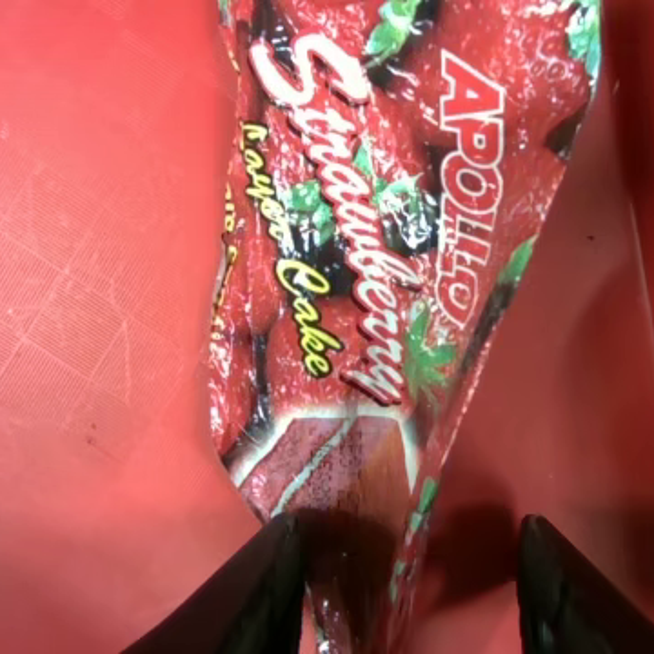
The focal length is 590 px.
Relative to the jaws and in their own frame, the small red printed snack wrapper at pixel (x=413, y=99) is 0.0 in right, 2.6 in up and 0.1 in forward.
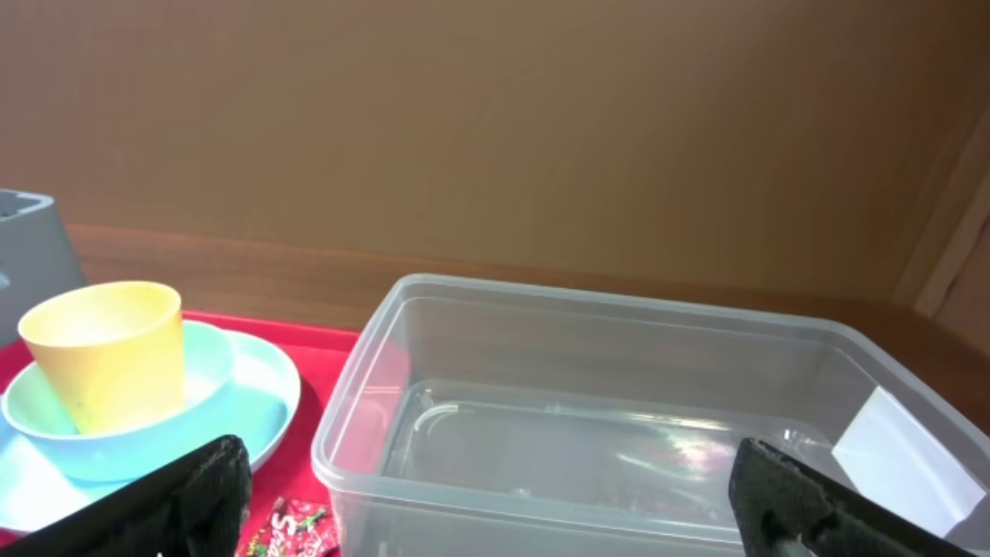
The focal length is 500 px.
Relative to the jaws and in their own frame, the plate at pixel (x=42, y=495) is 9.8 in left, 6.1 in down and 5.1 in forward.
